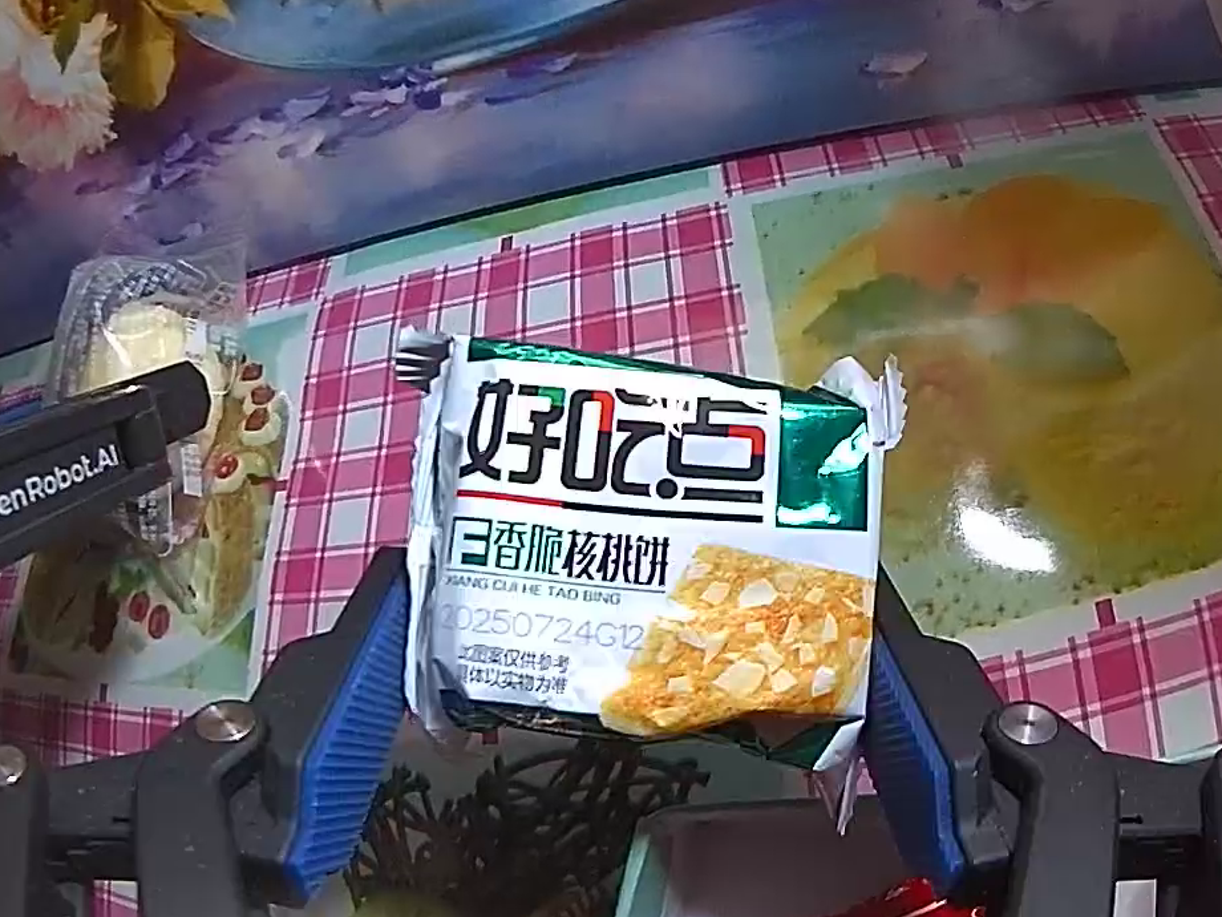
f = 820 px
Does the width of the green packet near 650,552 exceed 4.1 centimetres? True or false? true
